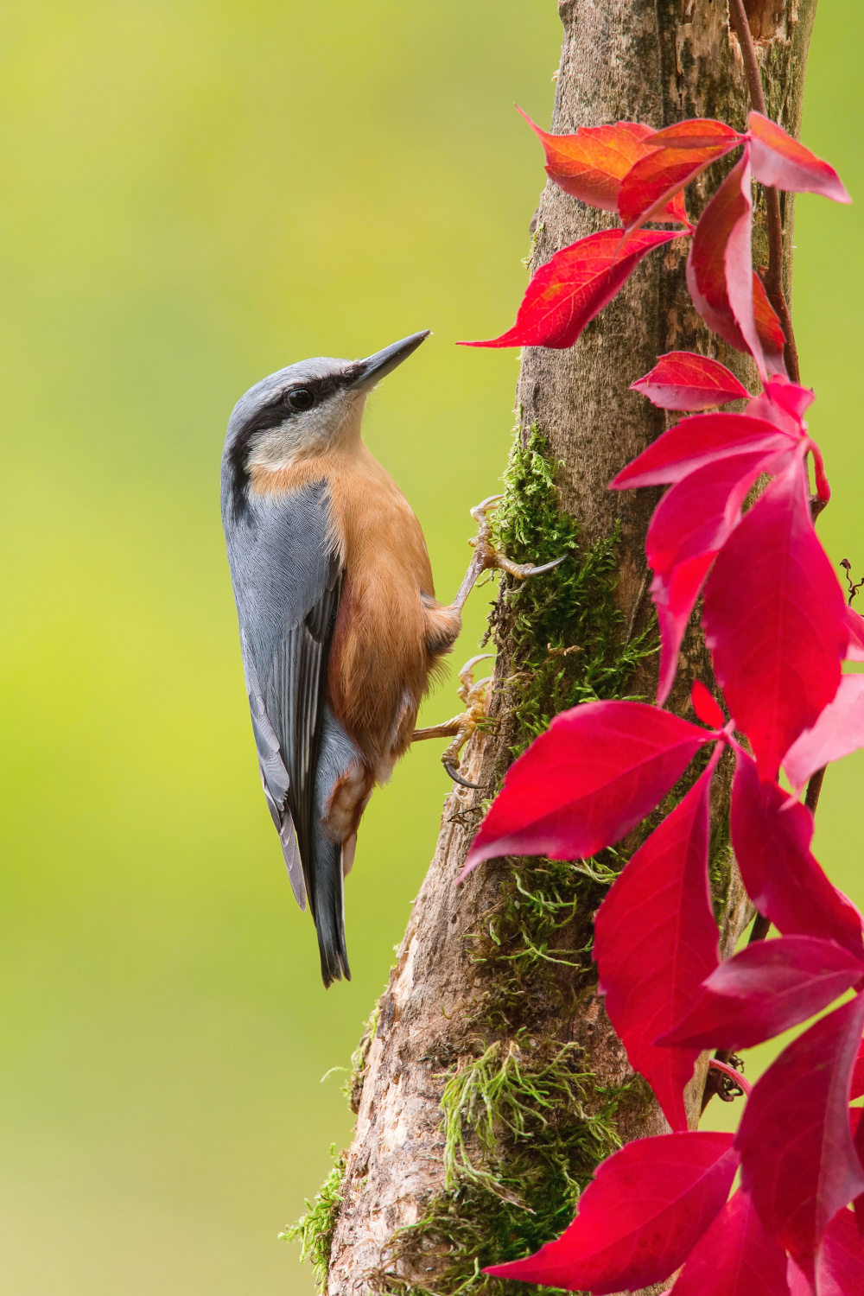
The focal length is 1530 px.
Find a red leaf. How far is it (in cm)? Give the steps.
Location: (659, 945)
Endpoints: (670, 1124), (719, 748)
Apparent size = sqrt((719 - 670)^2 + (1124 - 748)^2) = 379 px
True size ≈ 7.3 cm
Depth = focal length * true size / apparent size = 1530 * 7.3 / 379 = 29.5 cm
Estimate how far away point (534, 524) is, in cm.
43.9
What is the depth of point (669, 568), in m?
0.276
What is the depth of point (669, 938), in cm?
29.5
